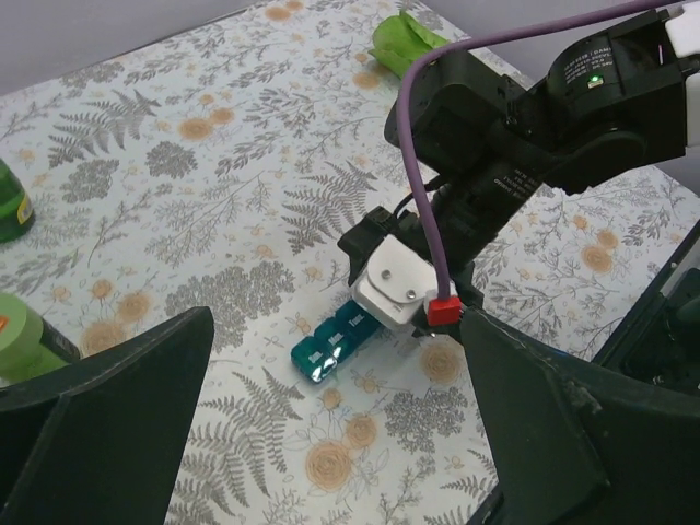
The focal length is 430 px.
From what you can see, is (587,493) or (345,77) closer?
(587,493)

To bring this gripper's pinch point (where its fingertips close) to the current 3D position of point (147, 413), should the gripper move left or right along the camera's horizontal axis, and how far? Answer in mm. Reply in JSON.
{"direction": "left", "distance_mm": 45}

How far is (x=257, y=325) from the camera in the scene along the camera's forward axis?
16.74 inches

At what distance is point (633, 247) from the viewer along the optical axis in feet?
1.79

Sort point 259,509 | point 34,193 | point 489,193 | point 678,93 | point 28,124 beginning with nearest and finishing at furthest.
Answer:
point 678,93
point 489,193
point 259,509
point 34,193
point 28,124

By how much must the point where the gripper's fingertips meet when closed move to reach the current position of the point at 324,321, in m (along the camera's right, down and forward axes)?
(-0.016, 0.037, 0.288)

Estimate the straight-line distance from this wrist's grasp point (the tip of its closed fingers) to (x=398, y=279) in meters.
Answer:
0.13

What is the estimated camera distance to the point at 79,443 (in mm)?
76

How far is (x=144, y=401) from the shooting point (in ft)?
0.33

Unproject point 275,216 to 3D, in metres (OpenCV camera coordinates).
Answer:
(-0.076, -0.058, 0.493)

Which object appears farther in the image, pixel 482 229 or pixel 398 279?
pixel 482 229

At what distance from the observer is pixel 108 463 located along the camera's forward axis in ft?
0.28

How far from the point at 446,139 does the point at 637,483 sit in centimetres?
24.3

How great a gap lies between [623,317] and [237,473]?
448 mm

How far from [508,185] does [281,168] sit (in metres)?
0.31

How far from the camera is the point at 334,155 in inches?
21.78

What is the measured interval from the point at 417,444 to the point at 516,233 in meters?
0.29

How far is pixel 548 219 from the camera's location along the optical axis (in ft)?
1.80

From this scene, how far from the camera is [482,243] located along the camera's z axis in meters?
0.33

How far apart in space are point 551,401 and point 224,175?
0.48 meters

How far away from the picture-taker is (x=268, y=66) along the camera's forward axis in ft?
2.05

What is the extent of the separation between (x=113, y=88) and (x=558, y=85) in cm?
54.4

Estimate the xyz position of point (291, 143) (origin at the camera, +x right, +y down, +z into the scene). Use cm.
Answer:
(-6.4, -15.8, 55.3)

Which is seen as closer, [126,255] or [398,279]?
[398,279]

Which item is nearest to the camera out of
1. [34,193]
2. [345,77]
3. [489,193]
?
[489,193]

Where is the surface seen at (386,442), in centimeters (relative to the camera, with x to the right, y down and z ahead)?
(4.1, 15.9, 38.6)

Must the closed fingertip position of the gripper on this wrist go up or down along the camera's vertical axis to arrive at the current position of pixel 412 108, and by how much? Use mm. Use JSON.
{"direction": "up", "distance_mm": 118}
